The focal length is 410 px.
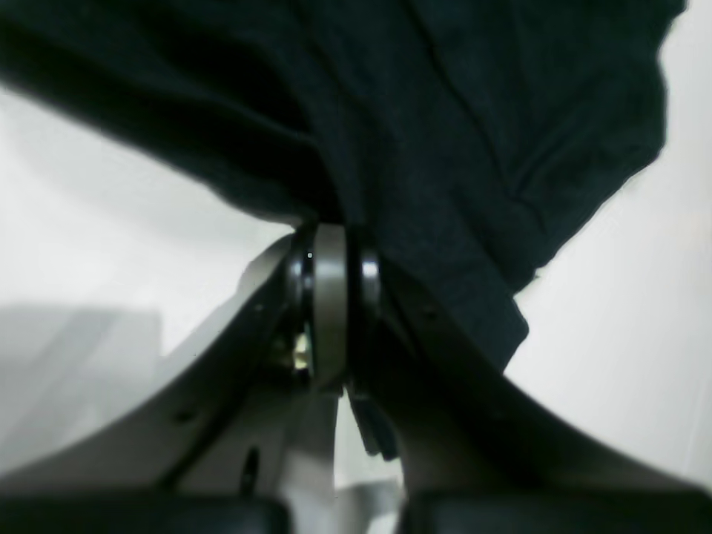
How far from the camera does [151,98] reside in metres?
0.10

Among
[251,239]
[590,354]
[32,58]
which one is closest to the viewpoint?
[32,58]

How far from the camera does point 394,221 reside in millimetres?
143

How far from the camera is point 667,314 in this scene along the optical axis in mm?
326

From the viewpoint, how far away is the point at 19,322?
0.10 metres

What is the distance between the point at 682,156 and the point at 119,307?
368 millimetres

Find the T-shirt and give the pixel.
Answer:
(457,148)

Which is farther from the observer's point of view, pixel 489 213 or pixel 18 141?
pixel 489 213

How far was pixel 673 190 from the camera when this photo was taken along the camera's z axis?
301mm

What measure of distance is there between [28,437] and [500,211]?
0.18 metres

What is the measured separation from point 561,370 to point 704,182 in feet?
0.71

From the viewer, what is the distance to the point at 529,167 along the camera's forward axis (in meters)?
0.18

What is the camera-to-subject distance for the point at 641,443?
336 mm

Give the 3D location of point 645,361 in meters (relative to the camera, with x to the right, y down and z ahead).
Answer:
(0.219, 0.072, 0.316)

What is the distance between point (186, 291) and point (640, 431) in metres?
0.37

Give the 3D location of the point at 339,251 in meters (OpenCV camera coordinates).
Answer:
(-0.004, -0.004, 0.098)

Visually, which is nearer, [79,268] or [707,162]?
[79,268]

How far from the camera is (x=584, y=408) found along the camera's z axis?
271mm
